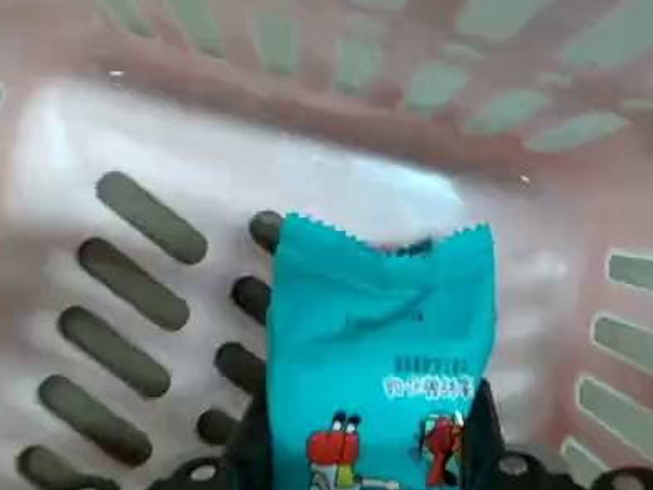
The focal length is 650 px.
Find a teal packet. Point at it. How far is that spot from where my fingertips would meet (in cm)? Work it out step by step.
Where the fingertips would meet: pixel (379, 406), depth ≈ 15.6 cm
Teal packet: pixel (381, 334), depth ≈ 13.9 cm
Ahead = object depth − fingertip depth = 13.9 − 15.6 = -1.7 cm
Right of the fingertips ≈ 0.1 cm
Down from the fingertips ≈ -2.1 cm
Straight-line distance = √(ahead² + right² + down²) = √((-1.7)² + 0.1² + (-2.1)²) = 2.7 cm
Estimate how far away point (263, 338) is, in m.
0.17
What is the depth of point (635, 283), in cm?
15.5
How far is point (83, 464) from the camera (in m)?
0.17
